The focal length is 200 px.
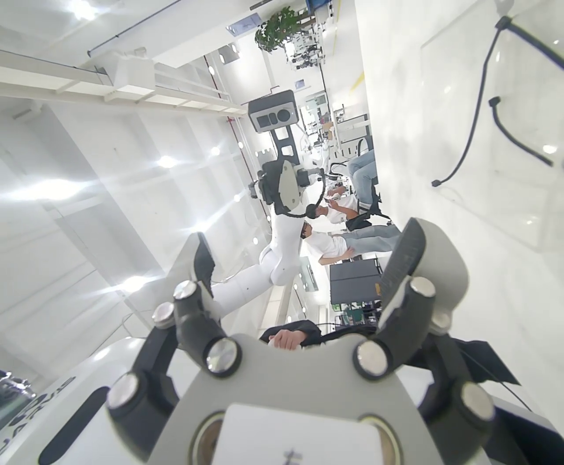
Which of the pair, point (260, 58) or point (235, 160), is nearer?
point (260, 58)

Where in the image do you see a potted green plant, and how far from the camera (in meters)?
(283, 26), 4.396 meters

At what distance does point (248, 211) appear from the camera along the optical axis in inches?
270.06

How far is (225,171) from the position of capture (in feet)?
20.579

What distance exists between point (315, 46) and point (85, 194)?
6.046 meters

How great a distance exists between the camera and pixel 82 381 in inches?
10.93

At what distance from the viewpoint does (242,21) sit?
4237mm

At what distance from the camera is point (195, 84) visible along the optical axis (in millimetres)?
5101

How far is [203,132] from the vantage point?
5.767 metres

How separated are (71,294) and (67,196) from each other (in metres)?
1.769

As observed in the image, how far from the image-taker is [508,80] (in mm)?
111

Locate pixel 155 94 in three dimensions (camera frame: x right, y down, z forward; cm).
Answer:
(-320.4, -273.2, 437.2)

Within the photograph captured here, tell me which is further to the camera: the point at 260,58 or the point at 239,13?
the point at 260,58

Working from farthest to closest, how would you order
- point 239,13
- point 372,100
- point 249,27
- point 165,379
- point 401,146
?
point 249,27 → point 239,13 → point 372,100 → point 401,146 → point 165,379

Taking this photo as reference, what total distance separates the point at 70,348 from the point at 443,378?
18.626 ft

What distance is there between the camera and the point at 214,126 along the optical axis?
6141 mm

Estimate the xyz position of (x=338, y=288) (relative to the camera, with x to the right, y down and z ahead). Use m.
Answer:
(0.961, 1.730, 4.752)

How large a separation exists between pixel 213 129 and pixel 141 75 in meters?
2.246
